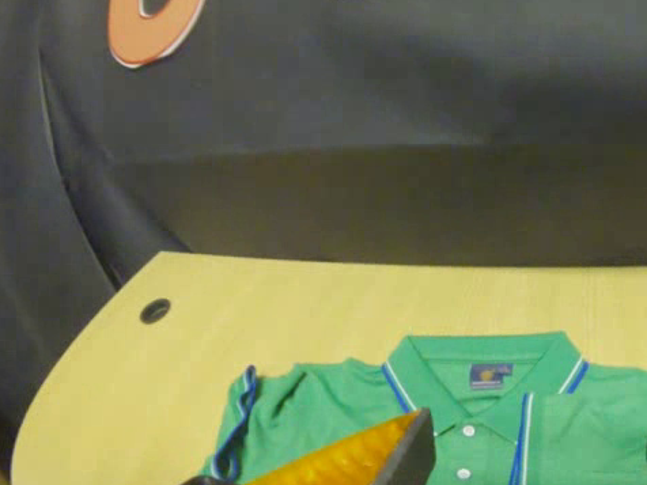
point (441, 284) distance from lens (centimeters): 46
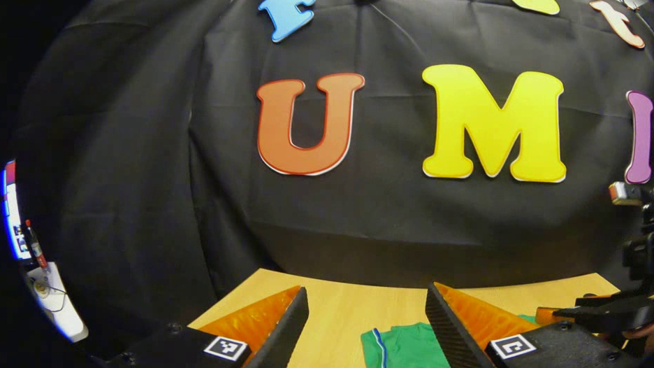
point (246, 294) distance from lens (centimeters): 48
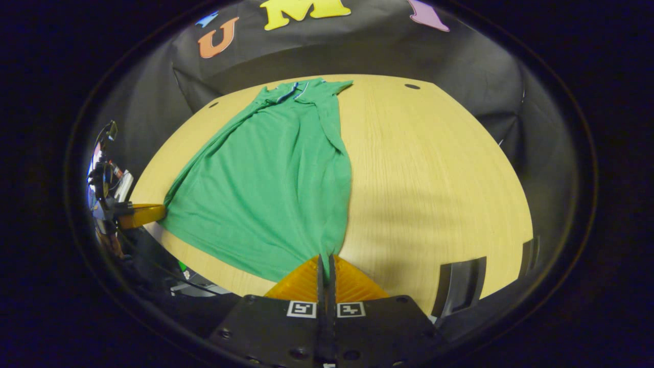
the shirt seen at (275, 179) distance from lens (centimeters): 21
